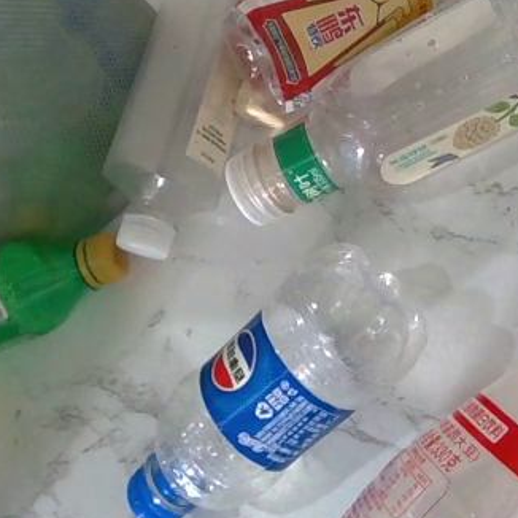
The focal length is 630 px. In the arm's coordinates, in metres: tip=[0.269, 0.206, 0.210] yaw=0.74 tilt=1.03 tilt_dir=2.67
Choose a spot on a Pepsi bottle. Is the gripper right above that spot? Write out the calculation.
Pepsi bottle: at (337, 336)
Spot straight below the gripper: (494, 483)
Gap right in the picture ≈ -0.048 m
Gap up in the picture ≈ 0.052 m
Picture right, in the arm's axes = (cos(yaw), sin(yaw)) = (cos(0.74), sin(0.74)) = (0.738, 0.674)
Picture up, in the arm's axes = (-sin(yaw), cos(yaw)) = (-0.674, 0.738)
Move = gap right · picture right + gap up · picture up = -0.048 · (0.738, 0.674) + 0.052 · (-0.674, 0.738) = (-0.070, 0.006) m
New position = tip + move = (0.269, 0.206) + (-0.070, 0.006) = (0.199, 0.212) m
Distance to move = √((-0.070)² + 0.006²) = 0.070 m
Lined up (within 0.02 m)? 0.070 ≥ 0.02, so no
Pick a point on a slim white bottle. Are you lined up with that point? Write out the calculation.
Slim white bottle: at (175, 132)
Spot straight below the gripper: (494, 483)
Gap right in the picture ≈ -0.141 m
Gap up in the picture ≈ 0.180 m
Picture right, in the arm's axes = (cos(yaw), sin(yaw)) = (cos(0.74), sin(0.74)) = (0.738, 0.674)
Picture up, in the arm's axes = (-sin(yaw), cos(yaw)) = (-0.674, 0.738)
Move = gap right · picture right + gap up · picture up = -0.141 · (0.738, 0.674) + 0.180 · (-0.674, 0.738) = (-0.225, 0.038) m
New position = tip + move = (0.269, 0.206) + (-0.225, 0.038) = (0.044, 0.244) m
Distance to move = √((-0.225)² + 0.038²) = 0.228 m
Lined up (within 0.02 m)? 0.228 ≥ 0.02, so no
